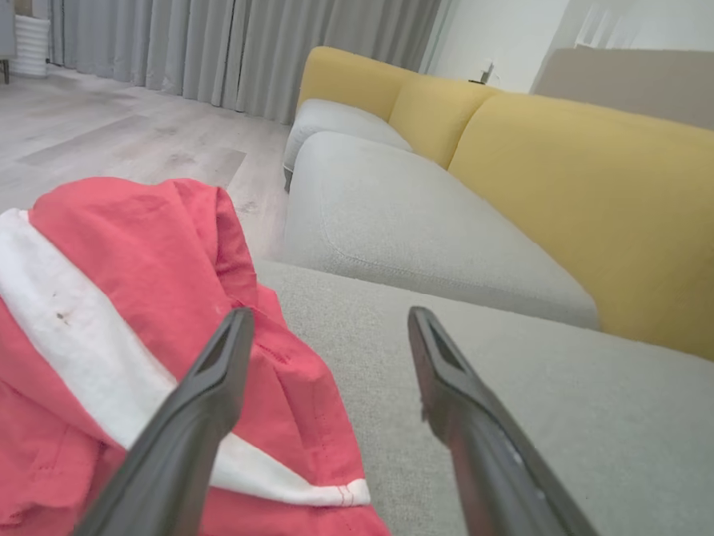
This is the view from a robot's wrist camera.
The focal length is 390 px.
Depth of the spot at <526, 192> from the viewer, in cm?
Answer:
112.1 cm
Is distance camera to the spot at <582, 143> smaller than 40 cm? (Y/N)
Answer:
N
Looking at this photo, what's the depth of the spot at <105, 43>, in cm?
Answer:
301.1 cm
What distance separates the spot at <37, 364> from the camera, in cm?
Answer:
15.0 cm
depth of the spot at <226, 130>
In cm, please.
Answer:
263.7 cm
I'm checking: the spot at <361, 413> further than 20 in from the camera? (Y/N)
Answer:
N
